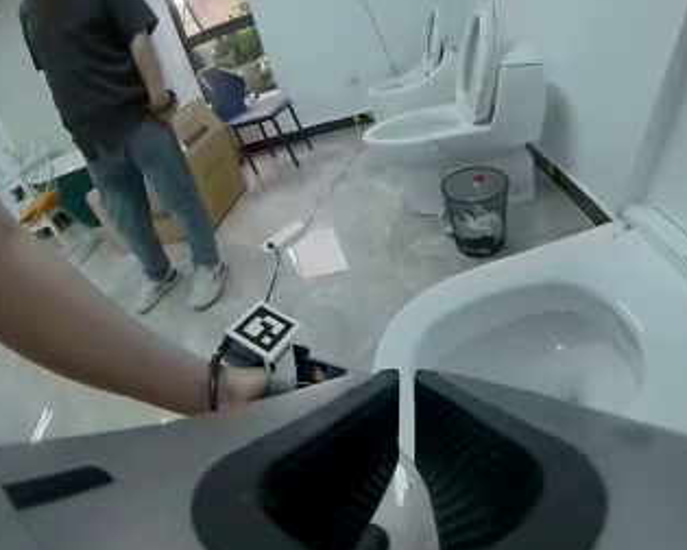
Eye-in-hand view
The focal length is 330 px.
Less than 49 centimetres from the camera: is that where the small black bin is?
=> No.
